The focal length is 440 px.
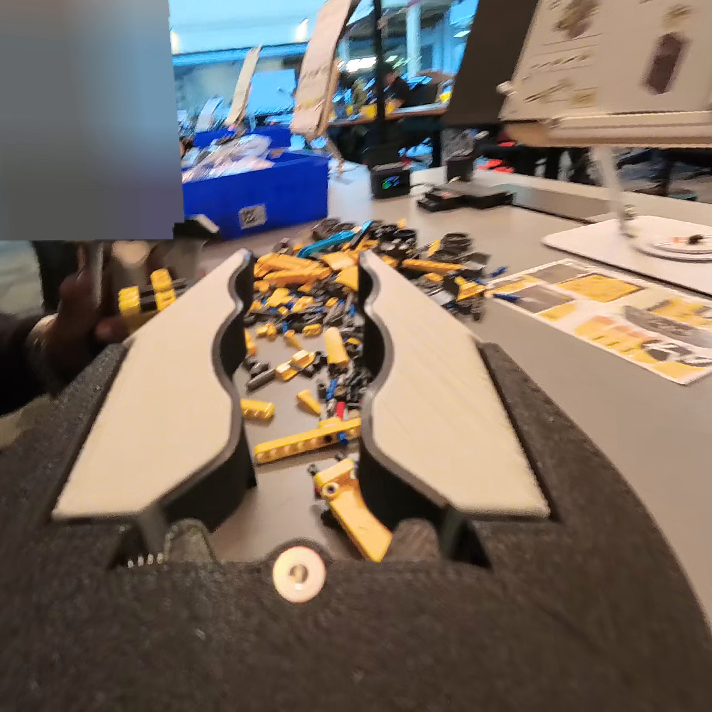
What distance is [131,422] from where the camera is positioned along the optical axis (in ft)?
0.245

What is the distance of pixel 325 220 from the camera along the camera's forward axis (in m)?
0.660

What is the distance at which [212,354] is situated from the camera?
8.9cm

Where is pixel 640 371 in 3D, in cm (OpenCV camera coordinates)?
(18.5, 0.6, 31.4)

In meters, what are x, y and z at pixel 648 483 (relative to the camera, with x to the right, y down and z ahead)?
(0.139, 0.058, 0.239)

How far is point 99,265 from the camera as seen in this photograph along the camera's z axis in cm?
24.6

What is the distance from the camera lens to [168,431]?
0.074 meters

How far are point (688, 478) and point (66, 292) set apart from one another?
394 millimetres

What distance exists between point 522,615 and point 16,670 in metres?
0.054

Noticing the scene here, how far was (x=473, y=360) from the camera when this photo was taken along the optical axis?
9.4 centimetres

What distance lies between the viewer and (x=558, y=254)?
1.657 feet

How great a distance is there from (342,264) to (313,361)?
0.192 metres

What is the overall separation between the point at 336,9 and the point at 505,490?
1.692 metres

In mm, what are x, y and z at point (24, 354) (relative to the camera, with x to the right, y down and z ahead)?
(-286, -3, 352)

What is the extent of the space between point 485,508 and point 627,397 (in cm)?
26.6

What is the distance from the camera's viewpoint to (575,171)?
225.4cm

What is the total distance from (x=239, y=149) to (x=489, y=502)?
698 millimetres

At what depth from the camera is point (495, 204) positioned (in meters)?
0.698
